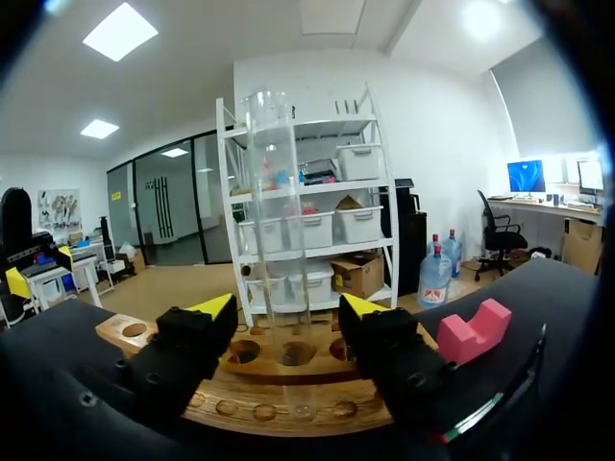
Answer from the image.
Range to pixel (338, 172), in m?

1.44 m

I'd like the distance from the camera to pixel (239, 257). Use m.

1.35 m

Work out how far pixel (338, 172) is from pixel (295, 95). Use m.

0.90 m

